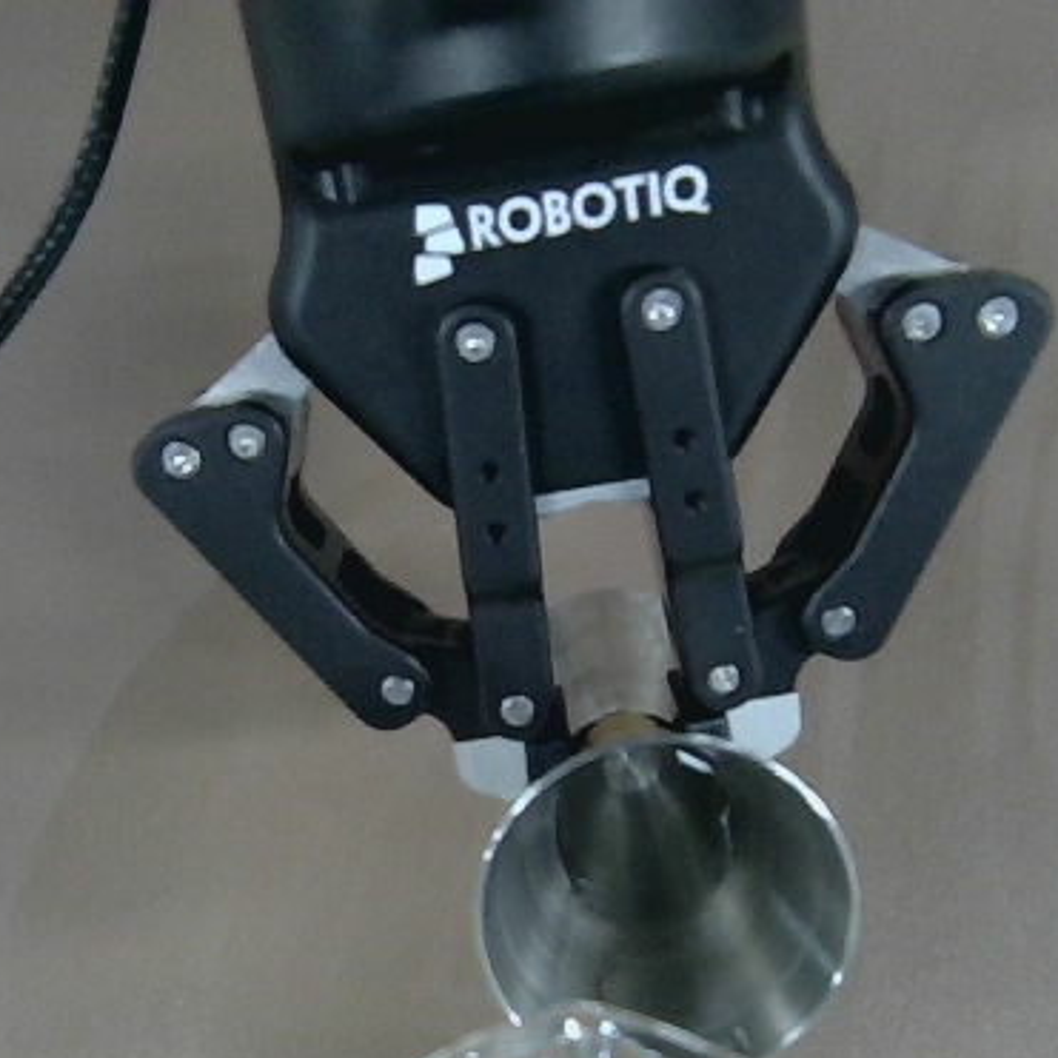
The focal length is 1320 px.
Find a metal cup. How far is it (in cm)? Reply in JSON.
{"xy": [668, 876], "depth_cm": 20.0}
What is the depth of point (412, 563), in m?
0.361
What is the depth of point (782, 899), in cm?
17.9
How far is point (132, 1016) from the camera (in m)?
0.350
